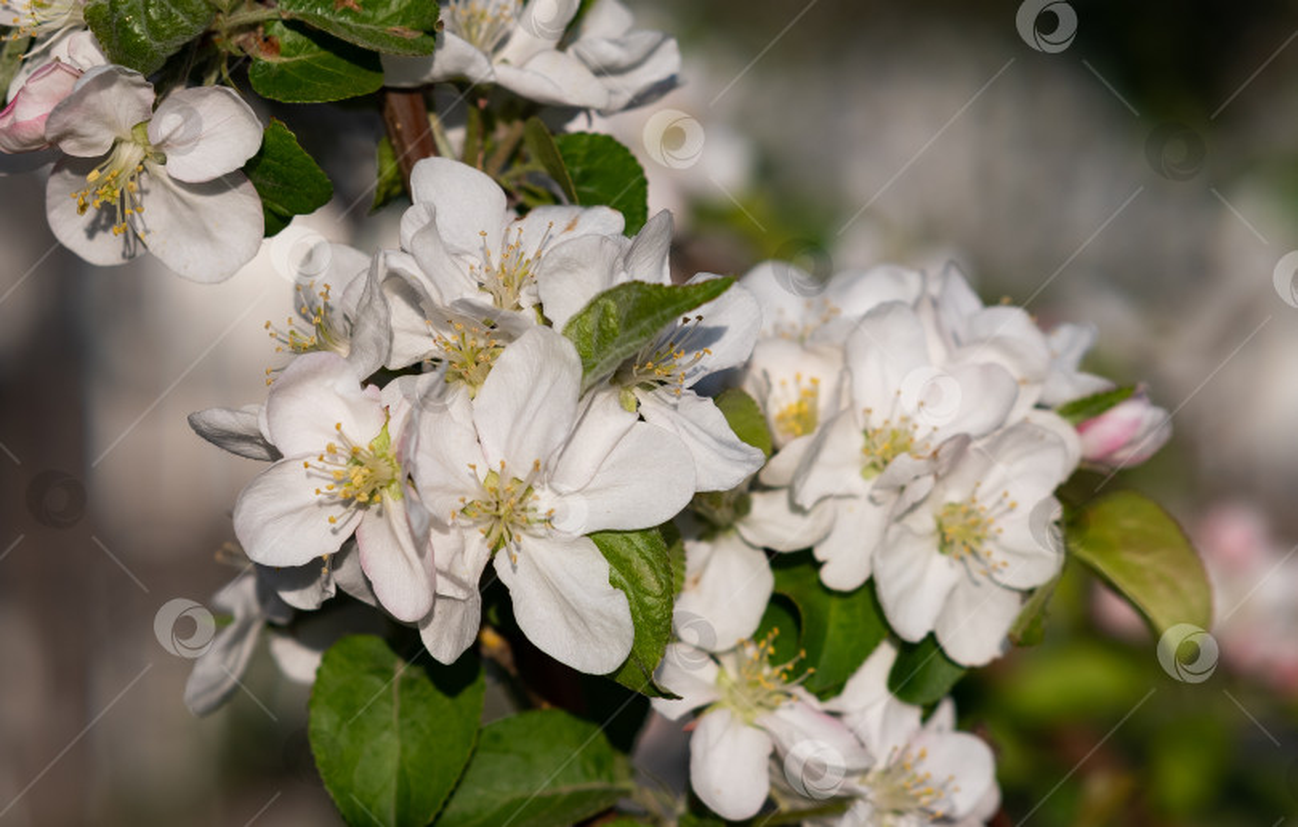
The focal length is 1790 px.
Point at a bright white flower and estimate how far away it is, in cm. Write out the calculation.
Position in the image: (547, 494)
Edge pixels: (508, 346), (592, 670)
Span in the image = √((592 - 508)² + (670 - 346)²) = 335 px
Real span ≈ 4.2 cm
Distance = focal length · real span / span in the image = 1790 · 4.2 / 335 = 22.4 cm
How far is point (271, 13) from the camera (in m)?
0.24
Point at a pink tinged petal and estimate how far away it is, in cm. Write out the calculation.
Position in the image: (568, 601)
Edge pixels: (520, 540), (620, 664)
Span in the image = √((620 - 520)² + (664 - 540)²) = 159 px
Real span ≈ 2.0 cm
Distance = focal length · real span / span in the image = 1790 · 2.0 / 159 = 22.5 cm
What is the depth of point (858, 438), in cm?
26.6
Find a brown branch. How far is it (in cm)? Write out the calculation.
Position in the image: (407, 129)
Edge pixels: (401, 90), (409, 191)
Span in the image = √((409 - 401)² + (191 - 90)²) = 101 px
Real span ≈ 1.5 cm
Distance = focal length · real span / span in the image = 1790 · 1.5 / 101 = 26.6 cm
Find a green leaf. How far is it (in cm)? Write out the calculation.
Position in the image: (630, 321)
Edge pixels: (577, 351), (731, 279)
Span in the image = √((731 - 577)² + (351 - 279)²) = 170 px
Real span ≈ 2.0 cm
Distance = focal length · real span / span in the image = 1790 · 2.0 / 170 = 21.1 cm
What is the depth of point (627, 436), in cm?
22.5
